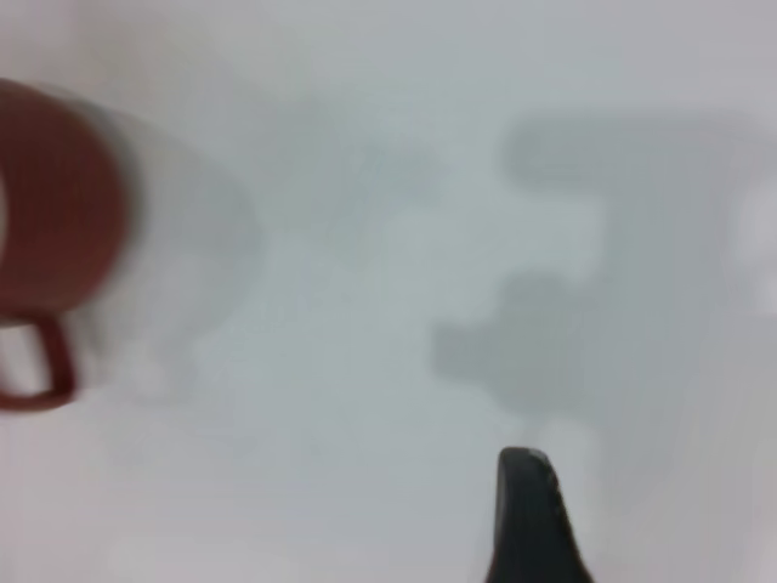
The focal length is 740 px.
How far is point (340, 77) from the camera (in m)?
0.275
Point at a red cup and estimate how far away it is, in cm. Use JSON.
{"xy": [63, 230], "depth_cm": 23.7}
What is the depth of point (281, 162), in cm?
28.5
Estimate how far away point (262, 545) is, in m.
0.323
